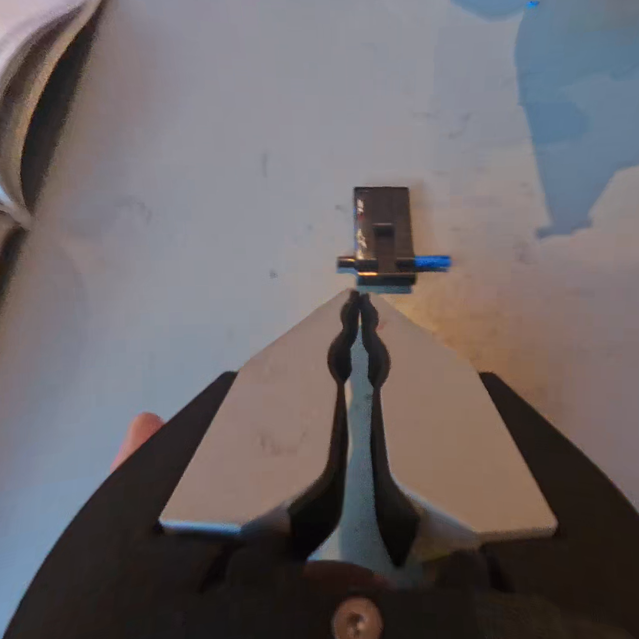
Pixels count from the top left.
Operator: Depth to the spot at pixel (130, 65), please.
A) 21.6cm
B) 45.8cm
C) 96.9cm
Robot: A
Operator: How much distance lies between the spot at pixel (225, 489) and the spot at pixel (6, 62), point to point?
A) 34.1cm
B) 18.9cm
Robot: B
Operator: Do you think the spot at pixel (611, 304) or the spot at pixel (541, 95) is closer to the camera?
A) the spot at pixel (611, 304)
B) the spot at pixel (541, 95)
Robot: A
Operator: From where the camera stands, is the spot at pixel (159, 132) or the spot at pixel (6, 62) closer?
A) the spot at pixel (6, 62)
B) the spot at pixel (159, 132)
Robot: A
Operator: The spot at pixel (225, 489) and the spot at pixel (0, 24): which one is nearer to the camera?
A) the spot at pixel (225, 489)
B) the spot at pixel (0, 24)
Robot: A
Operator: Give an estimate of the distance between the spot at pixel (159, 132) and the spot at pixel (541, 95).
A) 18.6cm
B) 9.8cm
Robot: A
